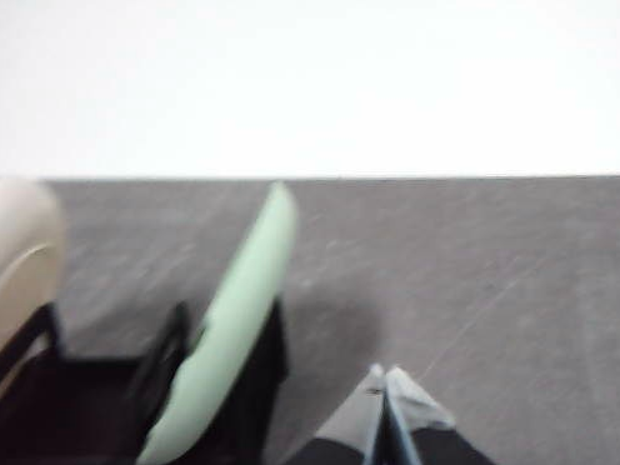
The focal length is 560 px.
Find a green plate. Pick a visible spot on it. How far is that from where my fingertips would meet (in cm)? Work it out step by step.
Where the fingertips would meet: pixel (385, 385), depth ≈ 13.4 cm
Green plate: pixel (220, 341), depth ≈ 28.4 cm
Forward = object depth - fingertip depth = 28.4 - 13.4 = 15.0 cm
Right of the fingertips ≈ -8.3 cm
Down from the fingertips ≈ 0.7 cm
Straight-line distance = √(forward² + right² + down²) = √(15.0² + (-8.3)² + 0.7²) = 17.2 cm
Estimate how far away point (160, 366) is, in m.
0.400
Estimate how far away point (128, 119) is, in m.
0.781
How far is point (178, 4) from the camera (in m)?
0.706
